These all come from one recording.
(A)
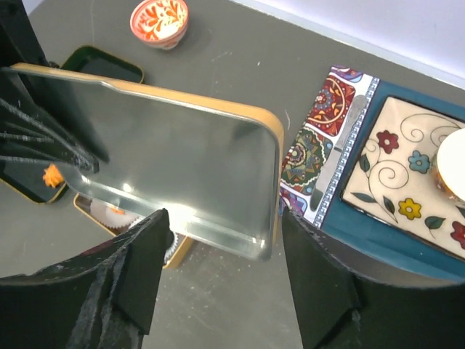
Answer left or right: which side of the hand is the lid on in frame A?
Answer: right
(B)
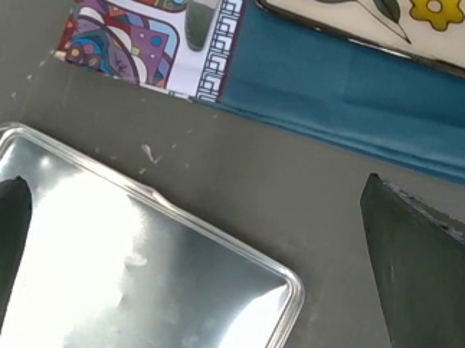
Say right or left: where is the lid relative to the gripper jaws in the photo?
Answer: left
